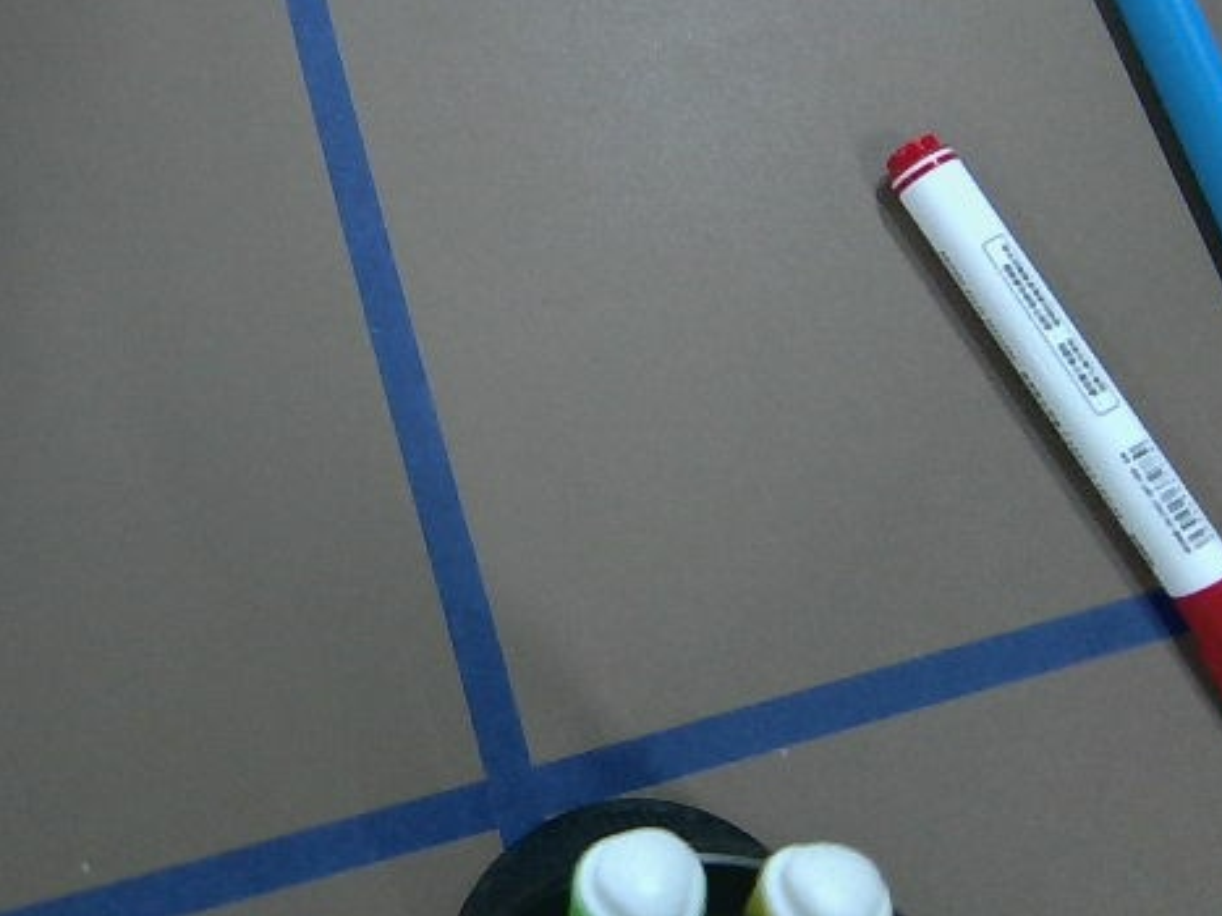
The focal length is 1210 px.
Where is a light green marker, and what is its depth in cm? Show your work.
Position in the image: (642, 888)
Edge pixels: (571, 893), (705, 893)
Size in the image = 705 − 571 = 134 px
True size ≈ 1.7 cm
Distance from the camera = focal length × true size / size in the image = 1210 × 1.7 / 134 = 15.4 cm
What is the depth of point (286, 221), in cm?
28.7
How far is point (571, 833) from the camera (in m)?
0.243
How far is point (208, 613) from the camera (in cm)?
26.3
